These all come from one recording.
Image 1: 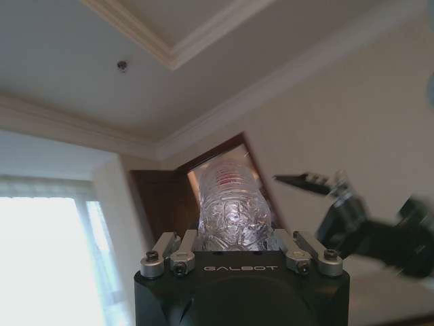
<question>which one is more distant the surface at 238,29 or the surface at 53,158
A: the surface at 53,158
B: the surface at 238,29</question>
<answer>A</answer>
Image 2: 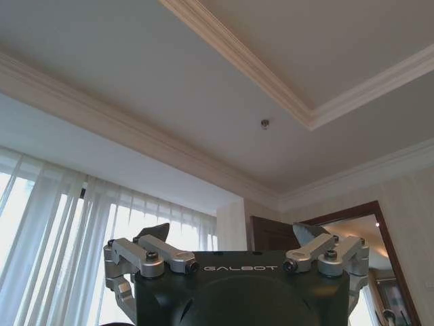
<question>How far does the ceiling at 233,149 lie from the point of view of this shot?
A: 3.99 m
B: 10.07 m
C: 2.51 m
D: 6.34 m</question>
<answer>C</answer>
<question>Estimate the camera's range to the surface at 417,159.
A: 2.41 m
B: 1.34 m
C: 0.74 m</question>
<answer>A</answer>
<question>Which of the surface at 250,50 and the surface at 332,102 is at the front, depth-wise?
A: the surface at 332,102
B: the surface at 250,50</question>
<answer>B</answer>
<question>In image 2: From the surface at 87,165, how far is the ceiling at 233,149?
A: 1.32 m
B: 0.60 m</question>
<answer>A</answer>
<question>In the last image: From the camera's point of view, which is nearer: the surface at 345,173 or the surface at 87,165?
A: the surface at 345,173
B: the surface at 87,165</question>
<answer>B</answer>
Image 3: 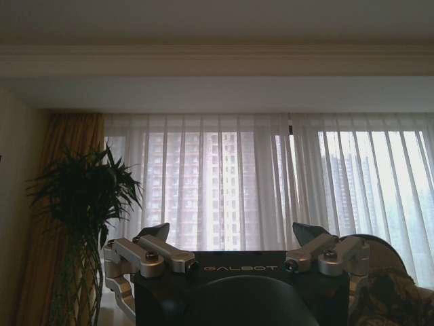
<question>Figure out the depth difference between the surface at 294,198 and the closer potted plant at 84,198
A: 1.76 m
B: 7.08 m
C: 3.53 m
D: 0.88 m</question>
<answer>D</answer>
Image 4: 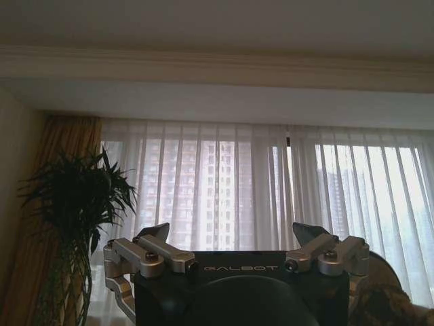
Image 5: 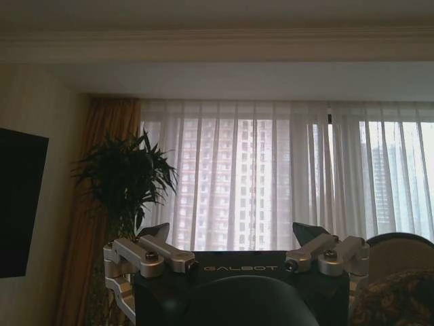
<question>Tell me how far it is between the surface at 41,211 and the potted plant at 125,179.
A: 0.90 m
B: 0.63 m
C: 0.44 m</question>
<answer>A</answer>
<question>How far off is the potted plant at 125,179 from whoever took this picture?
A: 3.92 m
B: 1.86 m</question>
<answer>B</answer>
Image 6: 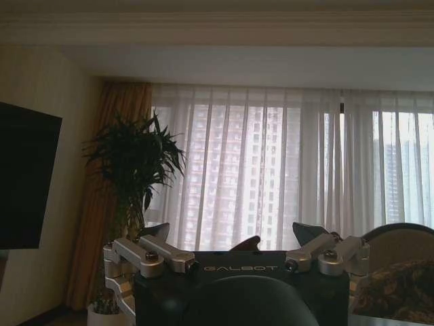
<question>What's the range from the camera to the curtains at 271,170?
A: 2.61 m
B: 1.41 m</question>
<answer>A</answer>
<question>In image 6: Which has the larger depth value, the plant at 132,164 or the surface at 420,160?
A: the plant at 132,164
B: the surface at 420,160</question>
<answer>B</answer>
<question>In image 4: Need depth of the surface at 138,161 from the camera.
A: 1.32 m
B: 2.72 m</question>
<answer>B</answer>
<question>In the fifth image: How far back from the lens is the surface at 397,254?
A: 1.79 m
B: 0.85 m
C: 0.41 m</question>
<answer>A</answer>
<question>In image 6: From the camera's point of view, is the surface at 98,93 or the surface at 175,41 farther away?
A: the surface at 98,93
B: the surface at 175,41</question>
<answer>A</answer>
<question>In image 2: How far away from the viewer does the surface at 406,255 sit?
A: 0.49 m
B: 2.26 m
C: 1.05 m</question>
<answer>B</answer>
